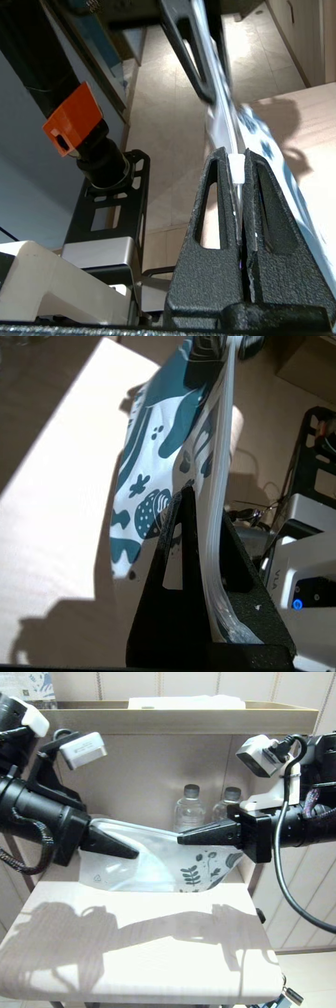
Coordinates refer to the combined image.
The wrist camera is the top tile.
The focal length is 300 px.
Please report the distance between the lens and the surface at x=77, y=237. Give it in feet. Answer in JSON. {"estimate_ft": 2.0}
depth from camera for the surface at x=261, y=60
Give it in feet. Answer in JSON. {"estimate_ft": 6.4}
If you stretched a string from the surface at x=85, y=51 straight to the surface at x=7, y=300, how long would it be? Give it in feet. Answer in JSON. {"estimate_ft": 5.4}
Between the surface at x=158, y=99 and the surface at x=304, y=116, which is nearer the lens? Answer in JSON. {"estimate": "surface at x=304, y=116"}
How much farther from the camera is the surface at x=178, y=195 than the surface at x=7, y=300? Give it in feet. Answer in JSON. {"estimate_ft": 4.1}
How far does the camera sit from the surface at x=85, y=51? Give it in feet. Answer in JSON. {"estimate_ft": 5.6}
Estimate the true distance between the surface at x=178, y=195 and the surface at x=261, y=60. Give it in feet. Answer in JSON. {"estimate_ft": 3.6}
